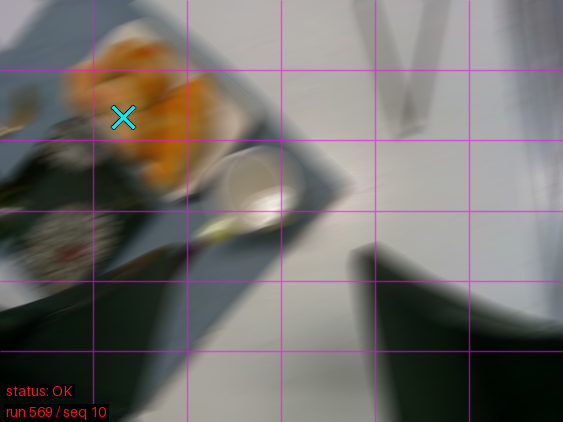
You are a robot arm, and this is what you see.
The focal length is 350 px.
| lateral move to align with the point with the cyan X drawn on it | Left by 18.3 centimeters |
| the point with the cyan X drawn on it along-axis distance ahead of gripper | 26.4 centimeters |
